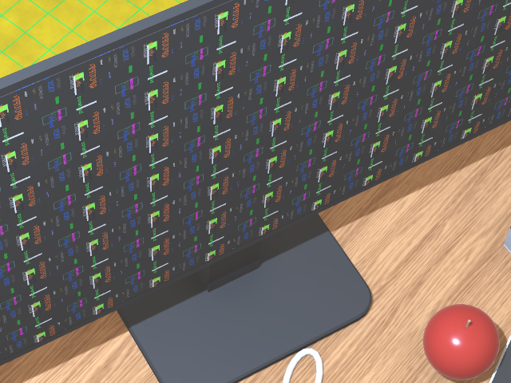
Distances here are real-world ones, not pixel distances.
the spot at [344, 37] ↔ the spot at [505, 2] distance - 0.17 m.
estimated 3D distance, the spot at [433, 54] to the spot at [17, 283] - 0.39 m.
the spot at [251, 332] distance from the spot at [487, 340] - 0.22 m.
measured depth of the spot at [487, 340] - 1.30 m.
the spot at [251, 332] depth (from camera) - 1.34 m.
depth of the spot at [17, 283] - 1.14 m.
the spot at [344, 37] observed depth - 1.11 m.
